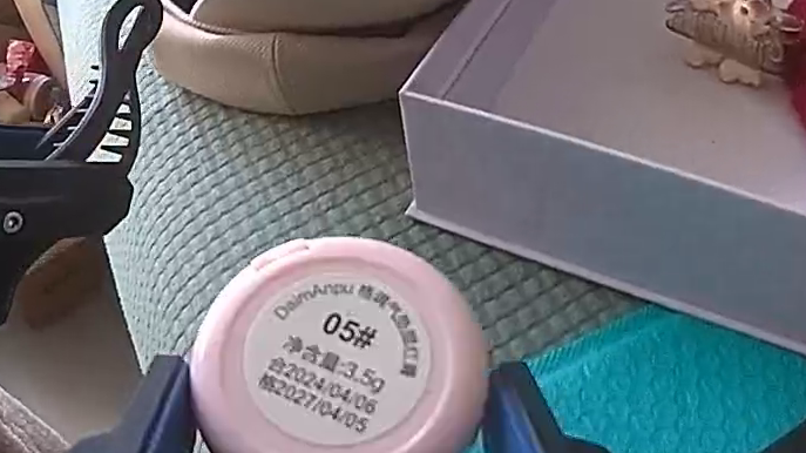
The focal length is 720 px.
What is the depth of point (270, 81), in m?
0.290
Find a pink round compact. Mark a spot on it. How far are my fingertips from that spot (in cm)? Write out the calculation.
Where the fingertips would meet: at (341, 383), depth ≈ 12.9 cm
Pink round compact: at (338, 366), depth ≈ 11.2 cm
Ahead = object depth − fingertip depth = 11.2 − 12.9 = -1.7 cm
Right of the fingertips ≈ -0.1 cm
Down from the fingertips ≈ -0.8 cm
Straight-line distance = √(ahead² + right² + down²) = √((-1.7)² + (-0.1)² + (-0.8)²) = 1.9 cm
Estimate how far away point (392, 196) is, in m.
0.276
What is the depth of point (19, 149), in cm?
17.4
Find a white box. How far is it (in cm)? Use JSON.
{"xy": [598, 154], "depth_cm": 19.6}
